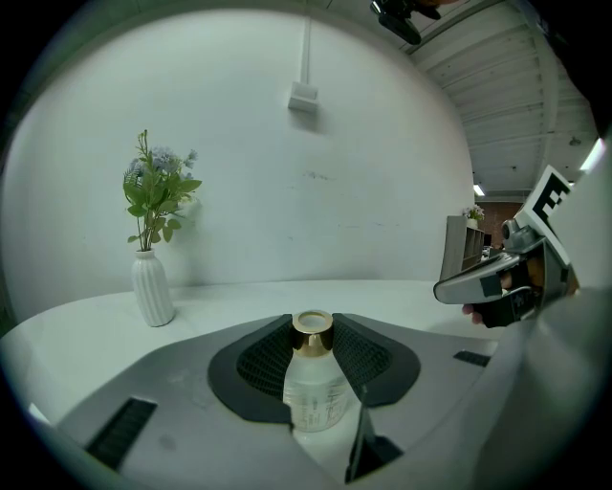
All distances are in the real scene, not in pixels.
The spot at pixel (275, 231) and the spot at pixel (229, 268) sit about 16.1 cm from each other.
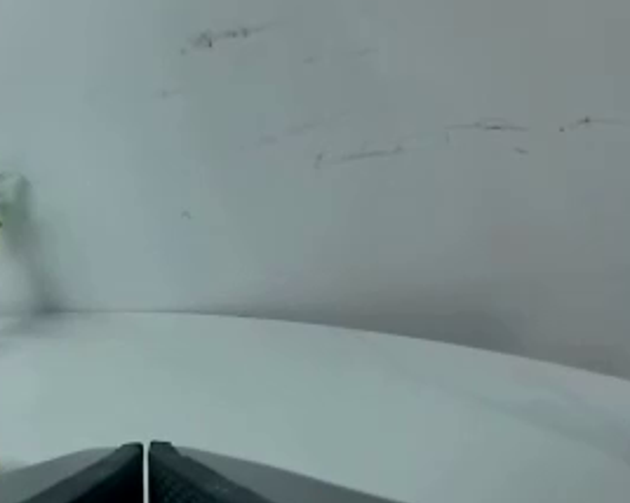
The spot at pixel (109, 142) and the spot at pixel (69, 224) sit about 13.2 cm from each other.
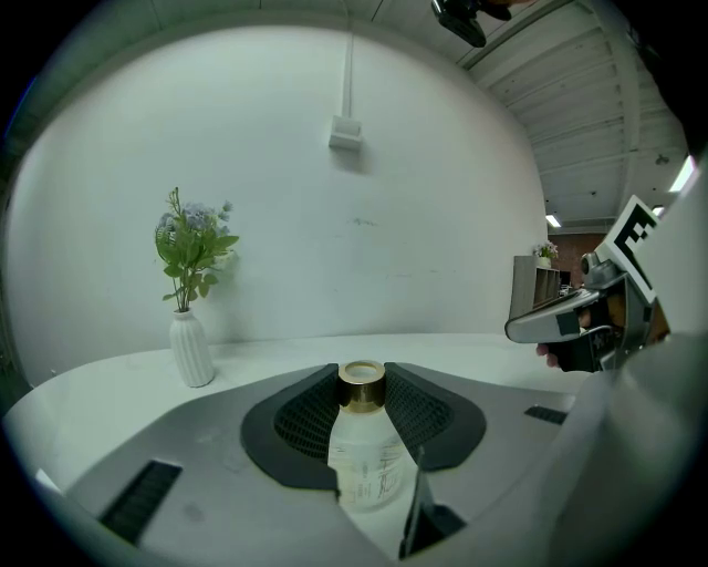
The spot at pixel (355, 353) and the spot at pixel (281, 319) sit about 20.0 cm from each other.
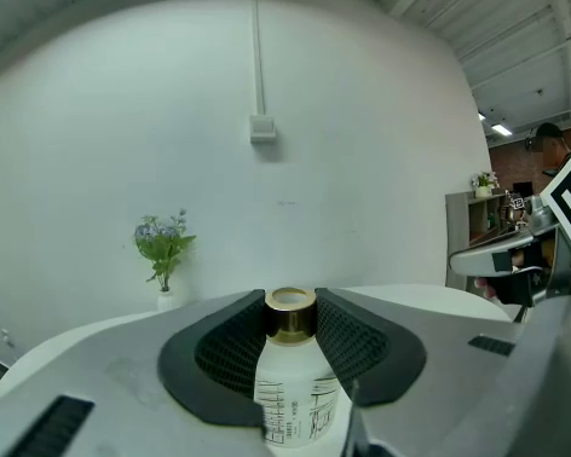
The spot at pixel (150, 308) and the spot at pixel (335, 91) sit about 109.8 cm from each other.
